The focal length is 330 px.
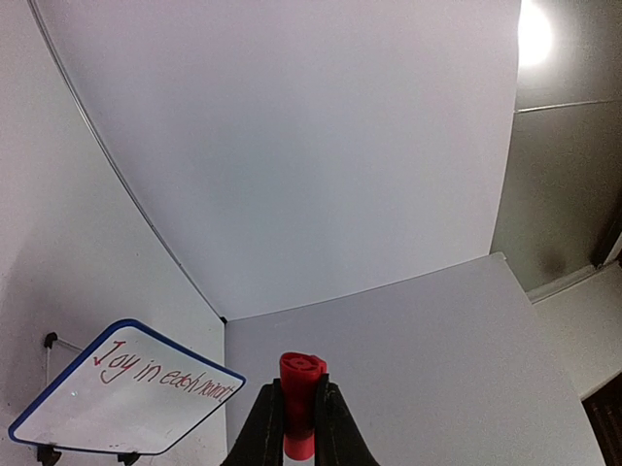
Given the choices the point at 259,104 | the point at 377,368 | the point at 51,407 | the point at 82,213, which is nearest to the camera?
the point at 51,407

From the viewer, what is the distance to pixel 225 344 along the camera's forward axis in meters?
1.00

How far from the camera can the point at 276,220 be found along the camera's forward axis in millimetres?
797

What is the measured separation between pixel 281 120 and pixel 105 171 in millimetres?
365

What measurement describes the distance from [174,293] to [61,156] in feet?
1.38

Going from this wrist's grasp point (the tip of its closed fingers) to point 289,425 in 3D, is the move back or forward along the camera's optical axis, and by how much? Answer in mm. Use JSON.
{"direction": "back", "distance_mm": 25}

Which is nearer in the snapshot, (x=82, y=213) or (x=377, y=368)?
(x=82, y=213)

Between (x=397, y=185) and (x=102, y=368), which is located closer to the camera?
(x=102, y=368)

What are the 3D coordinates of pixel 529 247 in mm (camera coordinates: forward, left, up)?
(1239, -1010, -90)

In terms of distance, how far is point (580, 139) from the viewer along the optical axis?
897 mm

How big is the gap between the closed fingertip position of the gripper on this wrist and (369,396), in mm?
833

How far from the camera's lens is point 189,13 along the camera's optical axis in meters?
0.46

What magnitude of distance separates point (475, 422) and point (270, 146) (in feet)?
2.76

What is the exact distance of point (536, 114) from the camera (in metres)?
0.84

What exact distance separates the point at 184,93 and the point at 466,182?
0.71 m

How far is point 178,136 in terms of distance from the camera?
0.62 m

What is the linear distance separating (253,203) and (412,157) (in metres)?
0.38

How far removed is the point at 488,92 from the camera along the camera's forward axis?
2.055 feet

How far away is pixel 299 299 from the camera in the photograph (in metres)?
1.02

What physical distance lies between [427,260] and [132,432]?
0.91m

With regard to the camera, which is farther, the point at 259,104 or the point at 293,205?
the point at 293,205

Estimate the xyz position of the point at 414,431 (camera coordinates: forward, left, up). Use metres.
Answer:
(0.701, -0.285, -0.521)

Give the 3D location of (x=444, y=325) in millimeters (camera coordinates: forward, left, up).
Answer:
(892, -421, -293)

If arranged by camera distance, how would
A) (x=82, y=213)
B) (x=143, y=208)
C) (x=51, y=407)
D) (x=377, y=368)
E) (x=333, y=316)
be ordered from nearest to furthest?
(x=51, y=407) < (x=82, y=213) < (x=143, y=208) < (x=377, y=368) < (x=333, y=316)

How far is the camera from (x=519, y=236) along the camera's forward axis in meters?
1.19

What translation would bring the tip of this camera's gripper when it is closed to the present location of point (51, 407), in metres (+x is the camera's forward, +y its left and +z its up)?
(0.128, 0.241, -0.121)

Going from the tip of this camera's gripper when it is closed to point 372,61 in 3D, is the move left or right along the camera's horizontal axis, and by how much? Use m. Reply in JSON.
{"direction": "right", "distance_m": 0.132}
